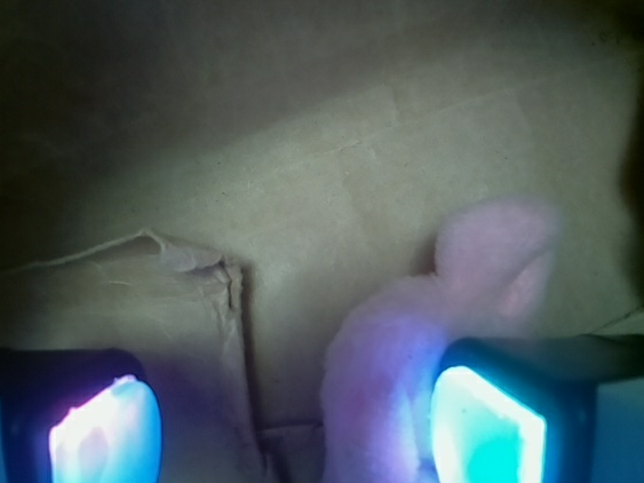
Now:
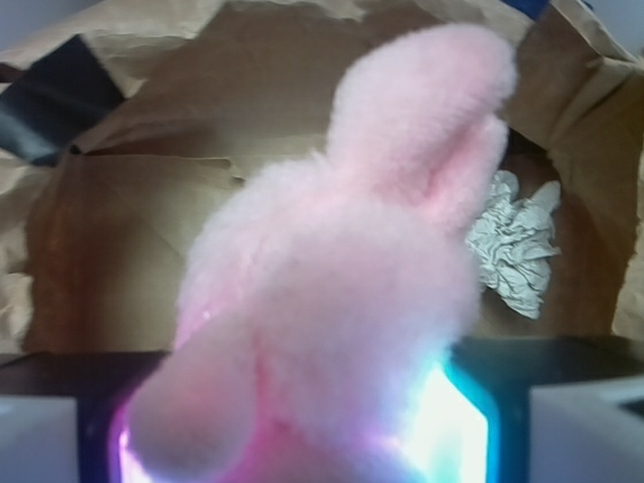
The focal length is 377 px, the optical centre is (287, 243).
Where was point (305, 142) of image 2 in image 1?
[317, 123]
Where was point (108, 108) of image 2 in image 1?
moved
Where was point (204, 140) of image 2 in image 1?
[97, 196]
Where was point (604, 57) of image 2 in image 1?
moved
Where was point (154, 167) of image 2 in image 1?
[14, 294]
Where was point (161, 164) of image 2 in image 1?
[24, 282]
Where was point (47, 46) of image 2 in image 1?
out of view
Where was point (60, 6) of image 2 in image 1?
out of view
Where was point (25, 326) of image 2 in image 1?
out of view
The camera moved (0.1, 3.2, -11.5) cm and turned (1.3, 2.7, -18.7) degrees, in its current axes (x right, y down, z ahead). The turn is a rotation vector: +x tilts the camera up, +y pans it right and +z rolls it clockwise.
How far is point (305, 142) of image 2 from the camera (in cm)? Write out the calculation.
Match in image 1: (317, 123)
Lens distortion: small
Corrected for the turn = (317, 123) rotated by (-1.3, -2.7, 18.7) degrees = (334, 146)
Parallax in x = 334 - 305 = 29 px
Pixels from centre = 334 - 287 = 47 px
Depth = (focal length * move right - pixels from centre * move ahead) / parallax = (377 * 0.1 - 47 * (-11.5)) / 29 = (37.7 - (-540.5)) / 29 = 578.2 / 29 = 19.9 cm
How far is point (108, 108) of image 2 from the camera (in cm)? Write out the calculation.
Match in image 1: it moved, so can't triangulate
Depth by eye ≈ 11.1 cm
